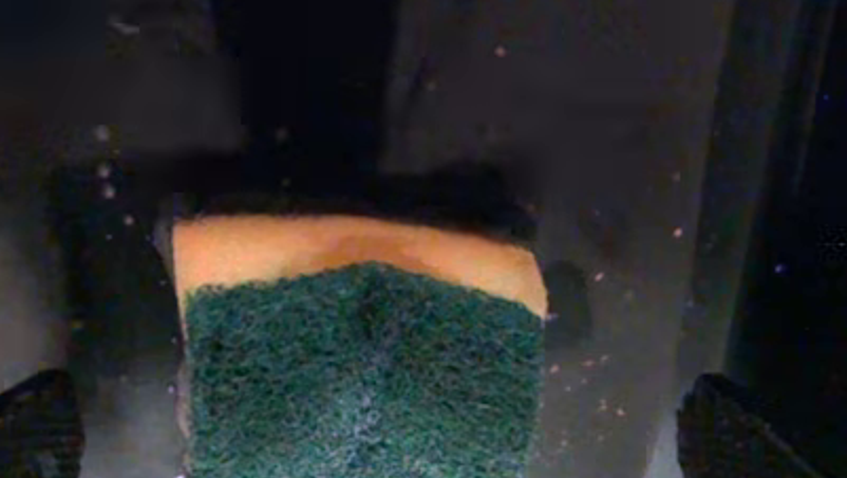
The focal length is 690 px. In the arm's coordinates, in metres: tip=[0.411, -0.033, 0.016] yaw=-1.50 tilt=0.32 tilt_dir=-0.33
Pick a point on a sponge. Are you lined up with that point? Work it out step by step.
Sponge: at (364, 364)
Going straight down, the gripper lands at: (375, 410)
Offset right in the picture ~ -0.002 m
Offset up in the picture ~ 0.009 m
Picture right, in the arm's axes = (cos(yaw), sin(yaw)) = (cos(-1.50), sin(-1.50)) = (0.071, -0.997)
Picture up, in the arm's axes = (-sin(yaw), cos(yaw)) = (0.997, 0.071)
Move = offset right * picture right + offset up * picture up = -0.002 * (0.071, -0.997) + 0.009 * (0.997, 0.071) = (0.009, 0.003) m
New position = tip + move = (0.411, -0.033) + (0.009, 0.003) = (0.420, -0.030) m
Distance to move = sqrt(0.009**2 + 0.003**2) = 0.009 m
Lined up (within 0.02 m)? 0.009 < 0.02, so yes
